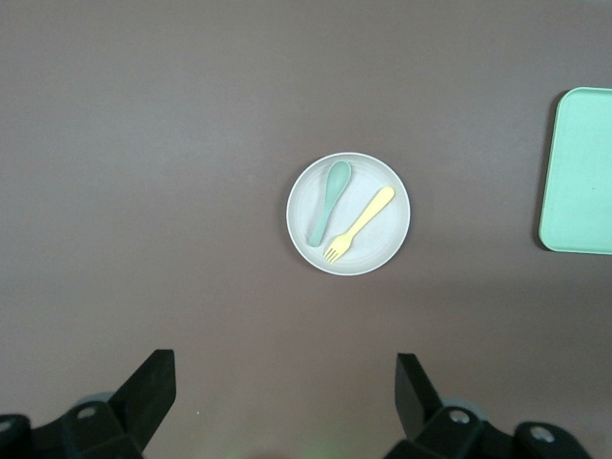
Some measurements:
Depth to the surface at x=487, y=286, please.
64.1 centimetres
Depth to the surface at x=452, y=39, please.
59.7 centimetres
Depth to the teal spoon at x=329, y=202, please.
61.2 centimetres
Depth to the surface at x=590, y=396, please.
66.0 centimetres
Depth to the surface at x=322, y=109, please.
61.2 centimetres
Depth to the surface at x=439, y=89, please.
60.6 centimetres
